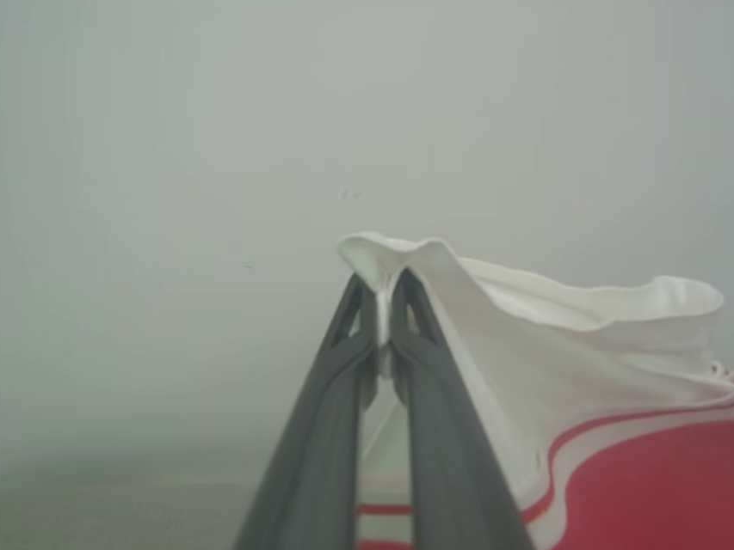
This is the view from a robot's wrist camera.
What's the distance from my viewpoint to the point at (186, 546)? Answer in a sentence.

I'd estimate 34.7 centimetres.

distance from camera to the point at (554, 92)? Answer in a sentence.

It's 42.0 centimetres away.

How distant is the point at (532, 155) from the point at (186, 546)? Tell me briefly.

Close to 48.3 centimetres.

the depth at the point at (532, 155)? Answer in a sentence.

The camera is 44.7 centimetres from the point at (532, 155).

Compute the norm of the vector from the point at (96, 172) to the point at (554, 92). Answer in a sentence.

It's about 49.0 centimetres.

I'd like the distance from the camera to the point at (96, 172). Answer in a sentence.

The point at (96, 172) sits about 45.4 centimetres away.

